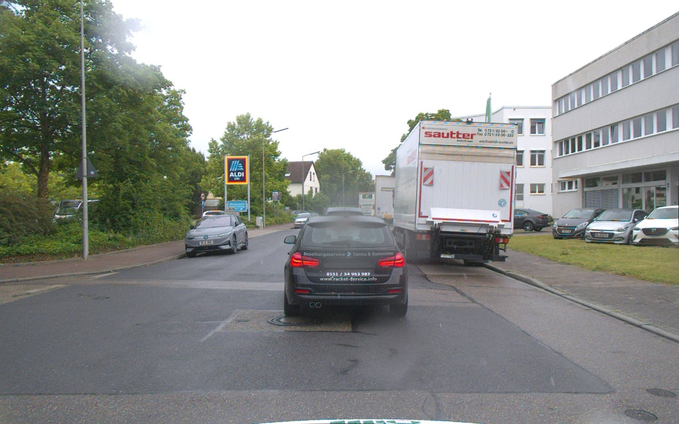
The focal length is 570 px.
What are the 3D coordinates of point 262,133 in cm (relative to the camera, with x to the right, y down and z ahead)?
(-916, -797, 6362)

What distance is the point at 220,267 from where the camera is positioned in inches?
640

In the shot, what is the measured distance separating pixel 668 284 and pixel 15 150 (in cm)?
2014

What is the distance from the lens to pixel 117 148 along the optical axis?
979 inches

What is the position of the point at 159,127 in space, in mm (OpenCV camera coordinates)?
(-8821, -3686, 27178)

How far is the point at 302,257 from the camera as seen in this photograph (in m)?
7.53

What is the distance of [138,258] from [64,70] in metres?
6.44

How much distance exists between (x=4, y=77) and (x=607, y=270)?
60.7 feet

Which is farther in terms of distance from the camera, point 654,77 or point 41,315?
point 654,77

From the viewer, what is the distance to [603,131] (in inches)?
1745

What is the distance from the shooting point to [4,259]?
16287 mm

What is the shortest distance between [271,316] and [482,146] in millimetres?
8696

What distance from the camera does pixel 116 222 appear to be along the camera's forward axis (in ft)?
79.5

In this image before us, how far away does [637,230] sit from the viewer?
793 inches

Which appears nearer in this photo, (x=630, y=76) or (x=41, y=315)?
(x=41, y=315)

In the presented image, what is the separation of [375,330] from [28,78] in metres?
15.4

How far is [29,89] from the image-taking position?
72.8 ft

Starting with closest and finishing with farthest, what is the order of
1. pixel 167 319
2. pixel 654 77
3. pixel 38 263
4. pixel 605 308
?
pixel 167 319 < pixel 605 308 < pixel 38 263 < pixel 654 77

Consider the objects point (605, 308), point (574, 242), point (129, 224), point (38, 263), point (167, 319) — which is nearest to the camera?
point (167, 319)

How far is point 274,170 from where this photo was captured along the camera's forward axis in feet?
208

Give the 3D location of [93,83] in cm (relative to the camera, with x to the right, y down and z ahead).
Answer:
(-882, -418, 2000)

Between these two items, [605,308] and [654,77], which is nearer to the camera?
[605,308]

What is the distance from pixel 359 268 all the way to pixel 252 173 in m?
54.8
